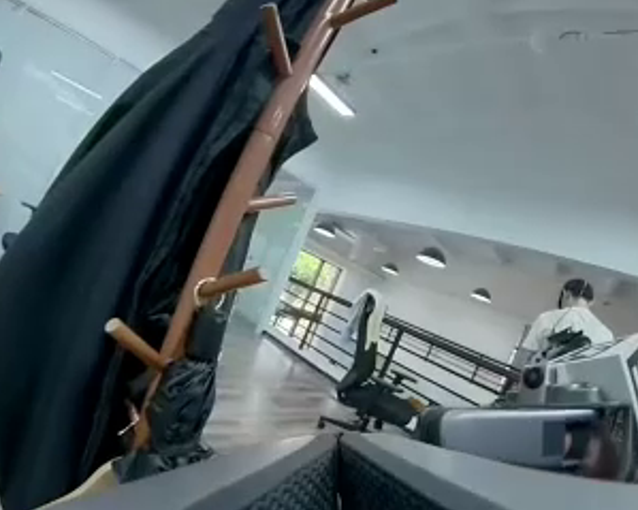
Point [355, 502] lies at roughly 0.3 feet from the camera.
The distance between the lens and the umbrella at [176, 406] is 1.0 feet.
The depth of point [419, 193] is 13.2 feet.
